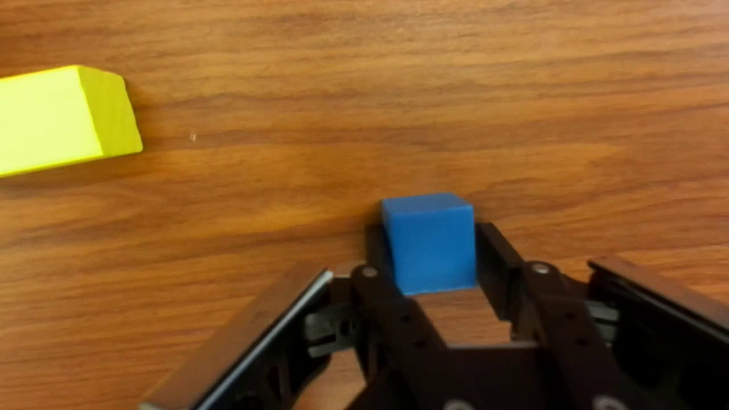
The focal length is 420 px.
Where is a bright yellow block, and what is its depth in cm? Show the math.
Position in the image: (51, 122)
Endpoints: (54, 68), (72, 163)
Size in the image = √((72 − 54)² + (163 − 68)²) = 97 px
True size ≈ 2.9 cm
Distance from the camera = focal length × true size / size in the image = 420 × 2.9 / 97 = 12.6 cm
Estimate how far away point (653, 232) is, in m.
0.173
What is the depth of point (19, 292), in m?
0.170
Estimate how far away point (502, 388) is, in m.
0.080
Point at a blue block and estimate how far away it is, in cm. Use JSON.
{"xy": [434, 250], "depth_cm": 14.5}
